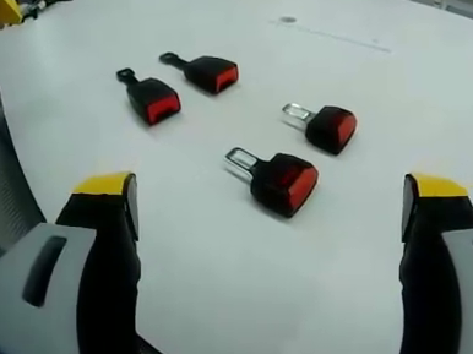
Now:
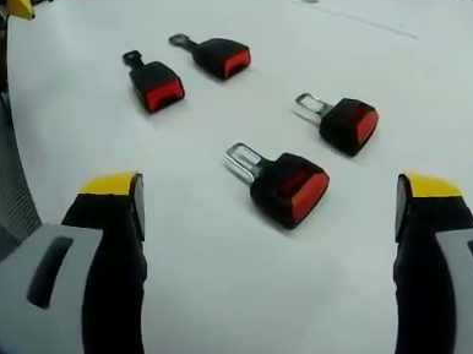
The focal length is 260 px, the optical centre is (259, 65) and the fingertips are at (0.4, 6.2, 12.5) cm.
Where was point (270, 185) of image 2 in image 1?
[268, 180]
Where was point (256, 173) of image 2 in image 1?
[254, 172]
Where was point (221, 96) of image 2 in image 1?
[213, 108]
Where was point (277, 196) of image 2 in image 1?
[275, 188]
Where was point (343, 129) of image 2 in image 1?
[326, 132]
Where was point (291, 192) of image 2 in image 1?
[287, 184]
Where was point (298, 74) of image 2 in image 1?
[280, 87]
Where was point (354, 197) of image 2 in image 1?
[342, 189]
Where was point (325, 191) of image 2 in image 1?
[315, 184]
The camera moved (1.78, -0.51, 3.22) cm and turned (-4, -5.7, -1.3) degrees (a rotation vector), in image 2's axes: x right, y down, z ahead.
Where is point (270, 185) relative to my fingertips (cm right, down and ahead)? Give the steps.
In image 1: (268, 180)
Lens distortion: small
Without the rotation = (268, 180) rotated by (4, 5.7, 1.3) degrees = (291, 160)
Shift in y = 160 - 185 = -25 px
Pixels from centre = 160 - 65 = 95 px
Depth = (focal length * move down - pixels from centre * move ahead) / shift = (260 * (-0.51) - 95 * 3.22) / (-25) = (-132.6 - 305.9) / (-25) = -438.5 / (-25) = 17.5 cm
Right of the camera ≈ 0.8 cm
Down from the camera ≈ 8.8 cm
Offset = (right, down, depth) - fingertips = (0.8, 8.8, 17.5) - (0.4, 6.2, 12.5) = (0.4, 2.6, 5.0) cm
Would closing now pinch that exact spot? no
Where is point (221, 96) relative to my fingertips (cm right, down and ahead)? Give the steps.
In image 1: (213, 108)
Lens distortion: small
Without the rotation = (213, 108) rotated by (4, 5.7, 1.3) degrees = (239, 88)
Shift in x = 239 - 221 = 18 px
Pixels from centre = 239 - 259 = -20 px
Depth = (focal length * move right - pixels from centre * move ahead) / shift = (260 * 1.78 - (-20) * 3.22) / 18 = (462.8 - (-64.4)) / 18 = 527.2 / 18 = 29.3 cm
Right of the camera = (x - centre x) * depth / focal length = (221 - 259) * 29.3 / 260 = -4.3 cm
Down from the camera = (y - centre y) * depth / focal length = (96 - 65) * 29.3 / 260 = 3.5 cm
Offset = (right, down, depth) - fingertips = (-4.3, 3.5, 29.3) - (0.4, 6.2, 12.5) = (-4.7, -2.7, 16.8) cm
Would closing now pinch that exact spot? no
